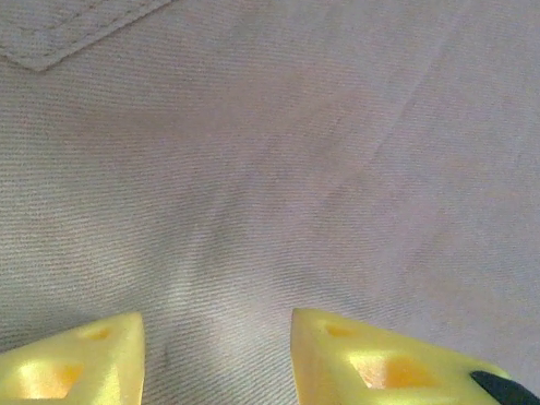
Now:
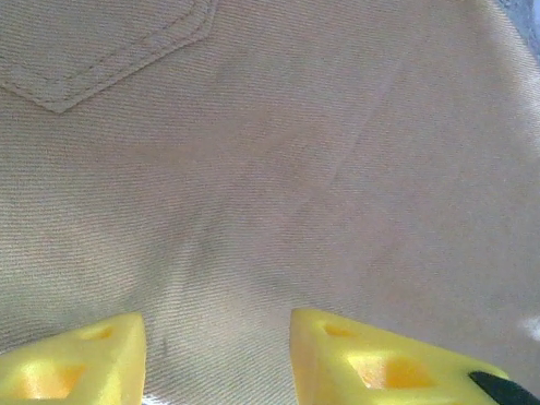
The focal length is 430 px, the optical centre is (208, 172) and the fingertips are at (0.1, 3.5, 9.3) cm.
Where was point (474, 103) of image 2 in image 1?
out of view
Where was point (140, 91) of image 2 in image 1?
[139, 45]
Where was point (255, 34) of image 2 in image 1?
out of view
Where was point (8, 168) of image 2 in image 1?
out of view
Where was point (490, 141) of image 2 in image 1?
out of view
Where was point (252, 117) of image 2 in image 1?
[278, 81]
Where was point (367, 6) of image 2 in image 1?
out of view
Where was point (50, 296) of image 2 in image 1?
[29, 294]
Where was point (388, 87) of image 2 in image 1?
[443, 49]
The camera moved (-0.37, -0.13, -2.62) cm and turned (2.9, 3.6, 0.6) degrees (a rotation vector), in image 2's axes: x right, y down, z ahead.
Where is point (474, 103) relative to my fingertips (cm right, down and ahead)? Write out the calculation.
Match in image 1: out of view, so can't triangulate
Estimated depth ≈ 23.6 cm
Right of the camera ≈ 14.8 cm
Down from the camera ≈ -3.8 cm
Offset = (right, down, depth) - fingertips = (14.8, -3.8, 23.6) - (0.1, 3.5, 9.3) = (14.7, -7.3, 14.3) cm
Between the fingers? no
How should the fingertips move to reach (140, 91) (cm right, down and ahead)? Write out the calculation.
Match in image 1: (139, 45)
Lens distortion: small
Corrected for the turn = (139, 45) rotated by (-2.9, -3.6, -0.6) degrees = (111, 68)
Shift in x = 111 - 140 = -29 px
Pixels from centre = 111 - 208 = -97 px
Depth = (focal length × move right - pixels from centre × move ahead) / shift = (430 × (-0.37) - (-97) × (-2.62)) / (-29) = (-159.1 - 254.14) / (-29) = -413.24 / (-29) = 14.2 cm
Right of the camera = (x - centre x) × depth / focal length = (140 - 208) × 14.2 / 430 = -2.2 cm
Down from the camera = (y - centre y) × depth / focal length = (91 - 172) × 14.2 / 430 = -2.7 cm
Offset = (right, down, depth) - fingertips = (-2.2, -2.7, 14.2) - (0.1, 3.5, 9.3) = (-2.3, -6.2, 4.9) cm
Between the fingers? no
